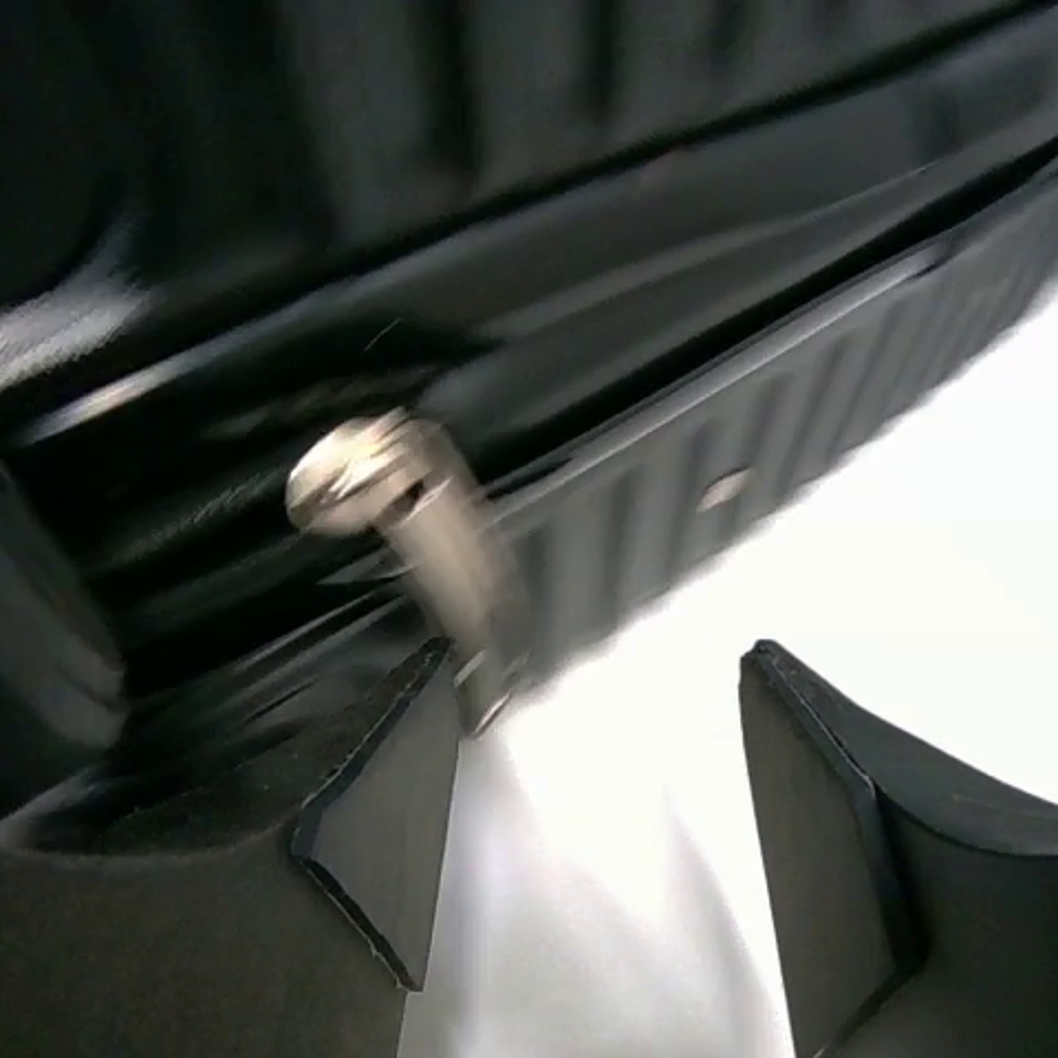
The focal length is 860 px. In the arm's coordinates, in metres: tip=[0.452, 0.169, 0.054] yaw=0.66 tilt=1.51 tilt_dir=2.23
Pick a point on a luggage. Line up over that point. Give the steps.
Luggage: pixel (347, 331)
Spot straight below the gripper: (579, 807)
Error right in the image ~ -0.028 m
Error up in the image ~ 0.004 m
Image right, in the arm's axes = (cos(yaw), sin(yaw)) = (cos(0.66), sin(0.66)) = (0.790, 0.613)
Image up, in the arm's axes = (-sin(yaw), cos(yaw)) = (-0.613, 0.790)
Move = error right * image right + error up * image up = -0.028 * (0.790, 0.613) + 0.004 * (-0.613, 0.790) = (-0.025, -0.014) m
New position = tip + move = (0.452, 0.169) + (-0.025, -0.014) = (0.427, 0.155) m
Distance to move = sqrt((-0.025)**2 + (-0.014)**2) = 0.029 m
Lined up before moving (within 0.02 m)? 0.029 >= 0.02, so no
